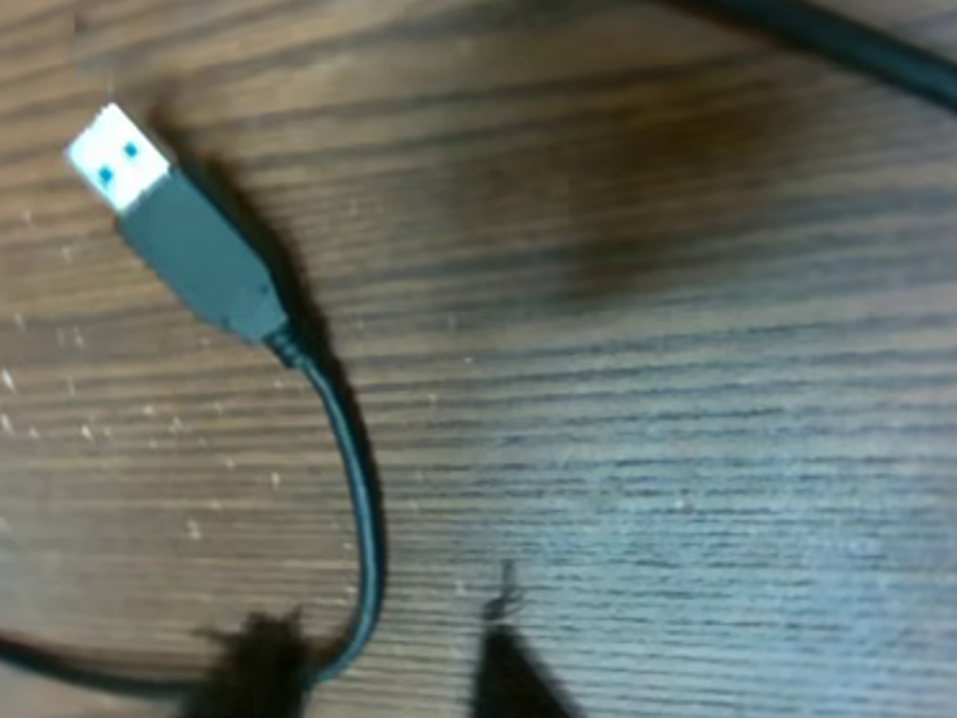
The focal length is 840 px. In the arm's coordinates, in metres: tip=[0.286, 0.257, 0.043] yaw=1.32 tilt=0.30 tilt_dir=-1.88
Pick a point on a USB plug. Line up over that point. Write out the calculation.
USB plug: at (212, 256)
Going straight down, the gripper lands at: (485, 455)
Gap right in the image ≈ -0.042 m
Gap up in the image ≈ 0.032 m
Image right, in the arm's axes = (cos(yaw), sin(yaw)) = (cos(1.32), sin(1.32)) = (0.248, 0.969)
Image up, in the arm's axes = (-sin(yaw), cos(yaw)) = (-0.969, 0.248)
Move = gap right · image right + gap up · image up = -0.042 · (0.248, 0.969) + 0.032 · (-0.969, 0.248) = (-0.041, -0.033) m
Target = tip + move = (0.286, 0.257) + (-0.041, -0.033) = (0.245, 0.224) m
Length of the move = √((-0.041)² + (-0.033)²) = 0.053 m
Lined up before moving (within 0.02 m)? 0.053 ≥ 0.02, so no
